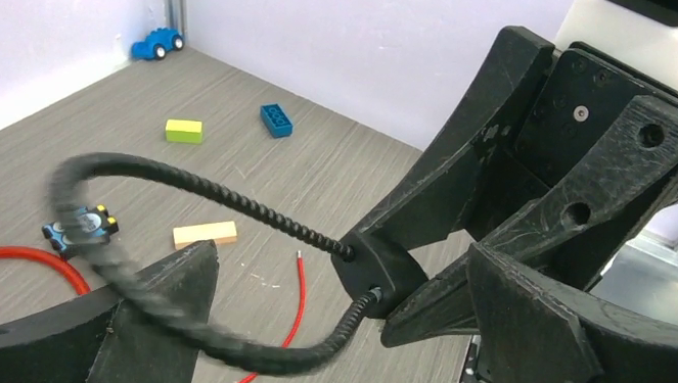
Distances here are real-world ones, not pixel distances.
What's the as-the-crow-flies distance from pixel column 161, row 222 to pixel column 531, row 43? about 51.7cm
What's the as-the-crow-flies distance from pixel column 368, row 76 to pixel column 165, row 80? about 36.3cm
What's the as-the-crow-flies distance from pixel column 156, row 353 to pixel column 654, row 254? about 83.0cm
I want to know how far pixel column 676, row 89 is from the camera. about 15.0cm
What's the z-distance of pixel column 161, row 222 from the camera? about 57.5cm
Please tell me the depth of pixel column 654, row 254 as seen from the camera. about 70.8cm
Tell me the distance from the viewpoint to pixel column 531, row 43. about 16.7cm
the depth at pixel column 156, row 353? about 10.2cm
